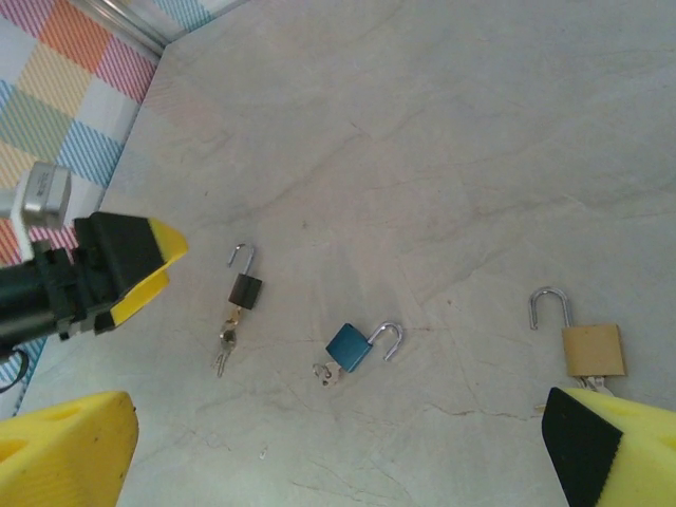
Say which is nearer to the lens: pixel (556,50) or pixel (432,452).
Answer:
pixel (432,452)
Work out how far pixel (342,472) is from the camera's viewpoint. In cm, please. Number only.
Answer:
26.8
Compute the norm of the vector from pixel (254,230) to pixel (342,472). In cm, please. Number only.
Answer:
23.3
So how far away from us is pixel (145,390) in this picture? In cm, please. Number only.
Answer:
43.4
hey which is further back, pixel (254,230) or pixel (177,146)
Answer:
pixel (177,146)
